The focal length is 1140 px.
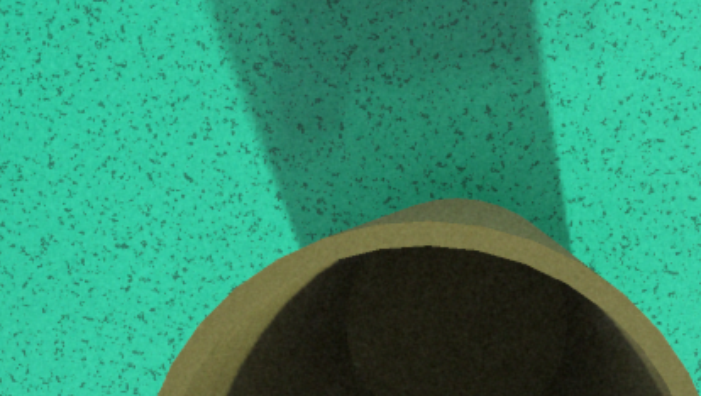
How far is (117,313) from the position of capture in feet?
0.808

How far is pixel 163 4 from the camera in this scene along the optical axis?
23.5 centimetres

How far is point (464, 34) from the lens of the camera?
22.8cm

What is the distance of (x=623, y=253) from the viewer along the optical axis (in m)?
0.230

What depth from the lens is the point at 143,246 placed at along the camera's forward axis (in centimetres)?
24.3

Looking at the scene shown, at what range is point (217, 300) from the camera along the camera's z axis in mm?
243

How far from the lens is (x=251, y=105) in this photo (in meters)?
0.236

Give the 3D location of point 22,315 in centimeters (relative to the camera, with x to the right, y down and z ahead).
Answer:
(-6.9, 2.5, 24.9)

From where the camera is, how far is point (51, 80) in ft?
0.790

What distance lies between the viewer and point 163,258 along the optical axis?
0.243m
